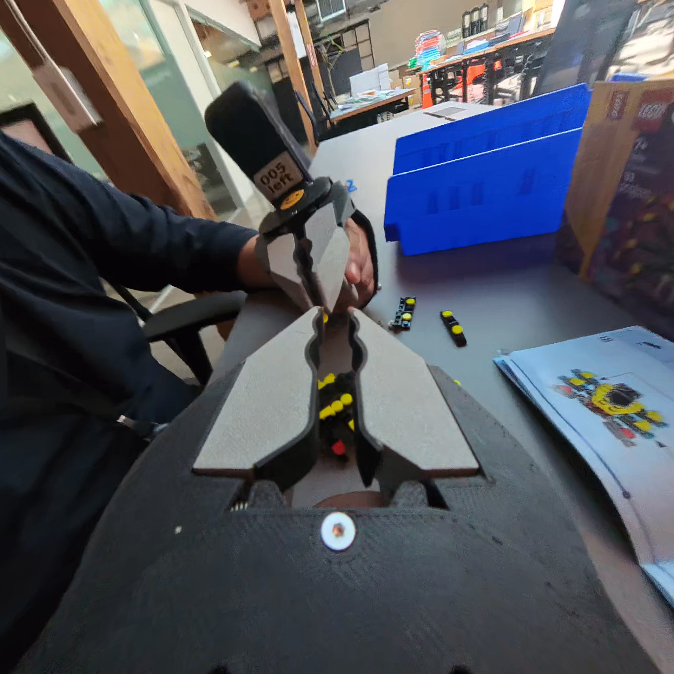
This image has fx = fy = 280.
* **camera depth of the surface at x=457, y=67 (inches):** 172
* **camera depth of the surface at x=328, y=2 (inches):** 196
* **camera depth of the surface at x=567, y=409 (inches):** 6
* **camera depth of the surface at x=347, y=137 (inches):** 60
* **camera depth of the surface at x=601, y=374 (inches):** 7
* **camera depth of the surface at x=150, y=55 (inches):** 126
